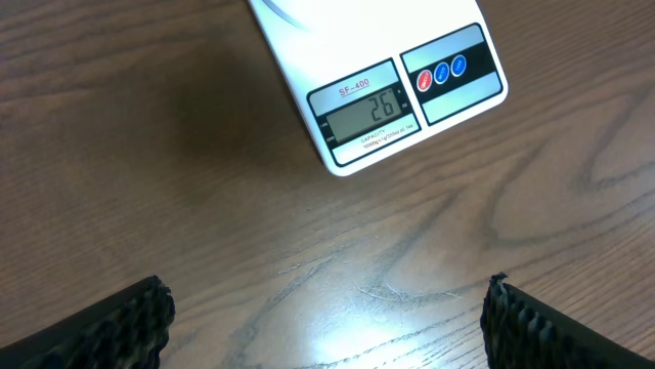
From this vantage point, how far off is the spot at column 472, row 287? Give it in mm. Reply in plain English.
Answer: Maybe 251 mm.
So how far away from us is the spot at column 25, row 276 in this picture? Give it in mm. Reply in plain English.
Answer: I'd say 216 mm.
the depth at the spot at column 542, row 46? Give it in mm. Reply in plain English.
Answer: It's 272 mm away.
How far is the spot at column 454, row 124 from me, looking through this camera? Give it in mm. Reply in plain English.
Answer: Its depth is about 258 mm.
